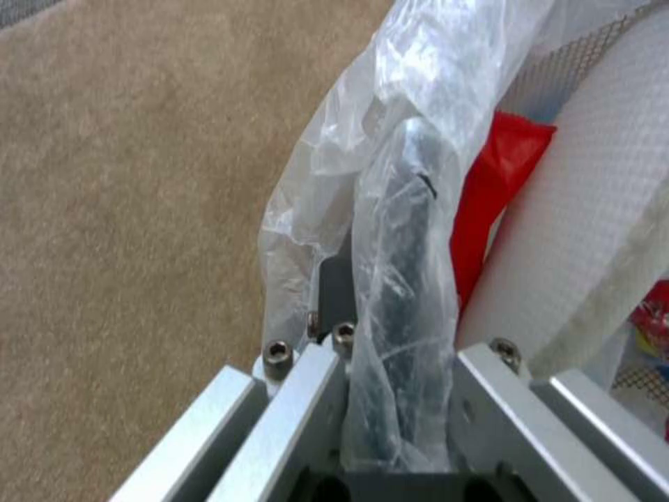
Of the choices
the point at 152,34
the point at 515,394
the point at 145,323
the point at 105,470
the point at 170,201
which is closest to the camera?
the point at 515,394

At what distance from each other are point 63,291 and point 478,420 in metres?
0.393

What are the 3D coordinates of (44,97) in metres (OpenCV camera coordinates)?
(-0.348, -0.140, 0.407)

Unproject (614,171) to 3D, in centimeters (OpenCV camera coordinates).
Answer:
(9.4, -2.1, 11.3)

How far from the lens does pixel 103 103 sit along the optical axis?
432mm

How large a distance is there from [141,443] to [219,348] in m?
0.097

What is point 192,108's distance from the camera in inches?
18.80

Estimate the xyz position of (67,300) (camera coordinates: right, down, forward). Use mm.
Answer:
(-261, 35, 332)

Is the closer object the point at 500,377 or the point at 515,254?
the point at 500,377

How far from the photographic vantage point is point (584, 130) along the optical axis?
130 mm

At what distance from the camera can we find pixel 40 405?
0.299 metres

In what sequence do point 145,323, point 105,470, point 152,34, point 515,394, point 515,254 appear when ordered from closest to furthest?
point 515,394, point 515,254, point 105,470, point 145,323, point 152,34

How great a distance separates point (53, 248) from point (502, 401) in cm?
42.2

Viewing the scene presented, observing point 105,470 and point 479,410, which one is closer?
point 479,410

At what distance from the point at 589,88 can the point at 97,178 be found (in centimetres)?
45.3

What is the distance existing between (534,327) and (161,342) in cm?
34.1

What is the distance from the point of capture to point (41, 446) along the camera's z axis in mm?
290

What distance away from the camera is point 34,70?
41.6 cm

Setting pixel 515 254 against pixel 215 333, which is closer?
pixel 515 254

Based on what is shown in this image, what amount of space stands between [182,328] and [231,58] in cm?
34.4

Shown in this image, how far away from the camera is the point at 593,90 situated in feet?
0.431

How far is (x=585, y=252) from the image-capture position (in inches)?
4.55

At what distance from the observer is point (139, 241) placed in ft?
1.239
